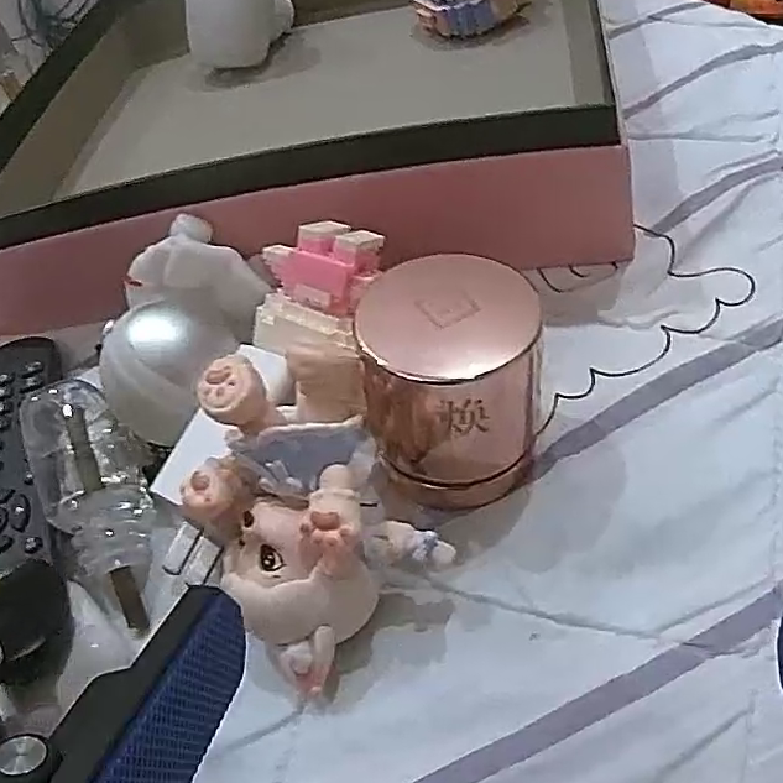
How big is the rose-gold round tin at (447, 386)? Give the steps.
True span ≈ 6.5 cm
Opposite edges: (447, 255), (447, 507)
Apparent span = 507 - 255 = 252 px
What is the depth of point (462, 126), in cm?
20.8
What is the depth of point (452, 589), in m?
0.189
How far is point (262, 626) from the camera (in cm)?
16.8
